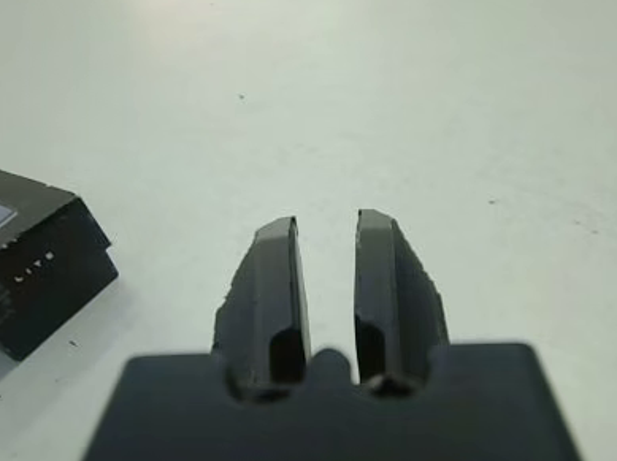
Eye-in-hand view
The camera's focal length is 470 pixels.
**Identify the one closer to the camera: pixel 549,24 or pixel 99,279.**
pixel 99,279

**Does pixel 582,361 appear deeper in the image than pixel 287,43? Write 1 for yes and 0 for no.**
0

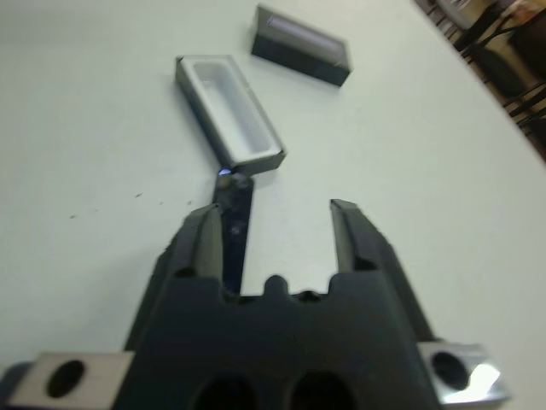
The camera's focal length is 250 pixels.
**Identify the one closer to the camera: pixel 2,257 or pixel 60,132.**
pixel 2,257

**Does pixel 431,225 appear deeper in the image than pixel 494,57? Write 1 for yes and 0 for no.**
0

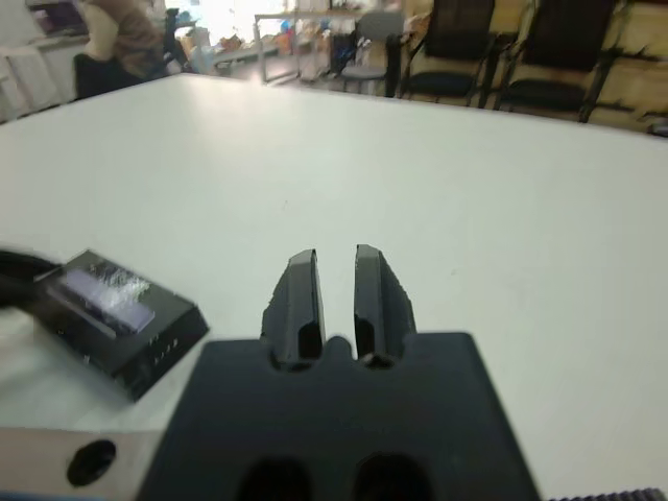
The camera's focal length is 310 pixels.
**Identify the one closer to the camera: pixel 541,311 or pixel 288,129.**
pixel 541,311

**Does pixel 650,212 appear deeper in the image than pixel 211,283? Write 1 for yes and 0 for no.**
1

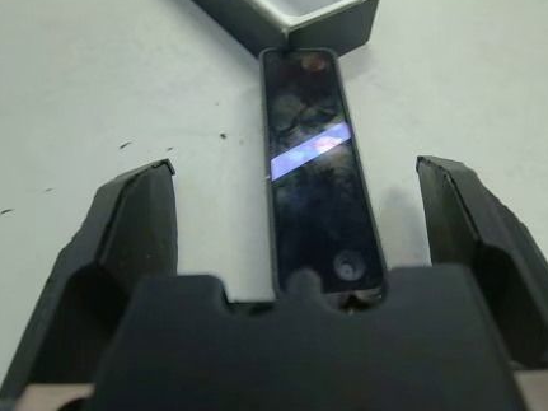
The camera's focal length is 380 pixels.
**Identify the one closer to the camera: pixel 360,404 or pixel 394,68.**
pixel 360,404

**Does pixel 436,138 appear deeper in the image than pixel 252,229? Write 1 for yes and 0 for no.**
1

